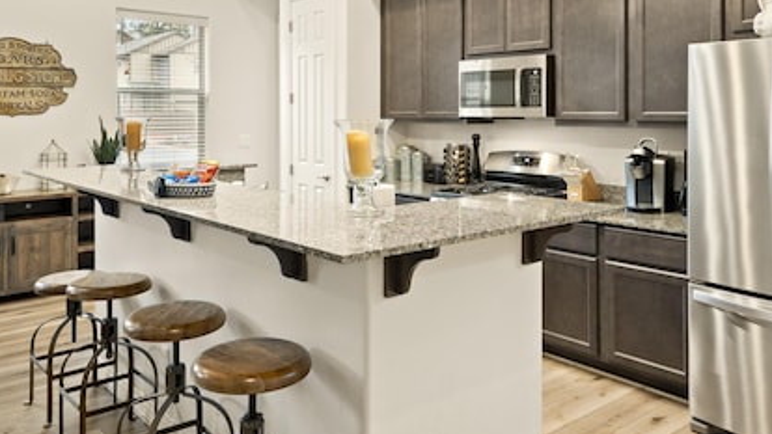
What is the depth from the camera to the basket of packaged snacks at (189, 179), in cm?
297.3
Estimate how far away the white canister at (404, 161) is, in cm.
543.2
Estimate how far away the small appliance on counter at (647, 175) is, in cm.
378.1
